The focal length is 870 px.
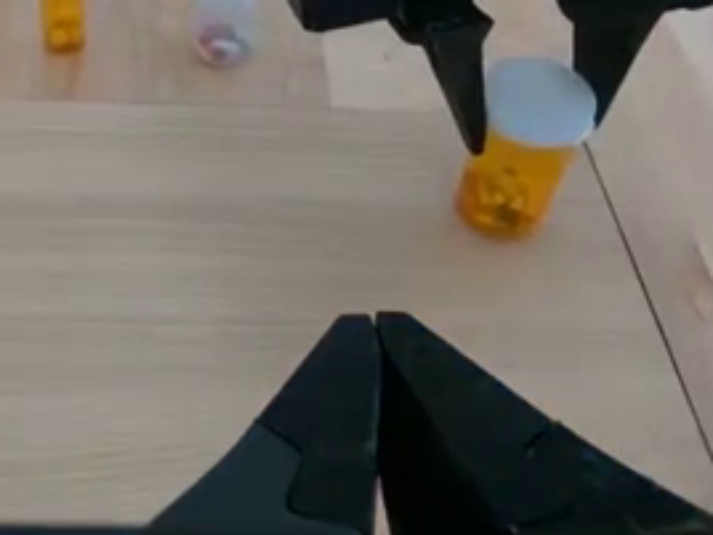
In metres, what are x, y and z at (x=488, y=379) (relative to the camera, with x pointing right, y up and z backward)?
(0.013, -0.011, -0.087)

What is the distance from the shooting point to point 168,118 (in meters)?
0.38

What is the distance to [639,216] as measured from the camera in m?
0.47

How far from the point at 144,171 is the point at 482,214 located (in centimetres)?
14.4

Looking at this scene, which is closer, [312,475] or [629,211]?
[312,475]

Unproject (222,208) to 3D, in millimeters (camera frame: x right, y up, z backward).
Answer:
(-57, 25, -355)

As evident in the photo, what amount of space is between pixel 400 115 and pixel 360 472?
35.3cm

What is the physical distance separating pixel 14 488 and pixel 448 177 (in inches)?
8.75

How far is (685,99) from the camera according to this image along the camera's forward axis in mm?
533

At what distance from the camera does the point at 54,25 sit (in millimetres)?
429

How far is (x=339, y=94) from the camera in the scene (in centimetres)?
47.0

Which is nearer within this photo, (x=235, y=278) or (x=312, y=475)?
(x=312, y=475)

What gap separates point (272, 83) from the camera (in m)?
0.47

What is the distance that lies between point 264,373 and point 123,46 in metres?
0.23

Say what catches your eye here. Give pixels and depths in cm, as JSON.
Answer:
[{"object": "white cap", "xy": [544, 102], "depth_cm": 33.5}]

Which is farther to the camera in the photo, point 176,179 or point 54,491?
point 176,179

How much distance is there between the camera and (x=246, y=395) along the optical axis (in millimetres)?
313

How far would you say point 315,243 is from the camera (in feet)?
1.17
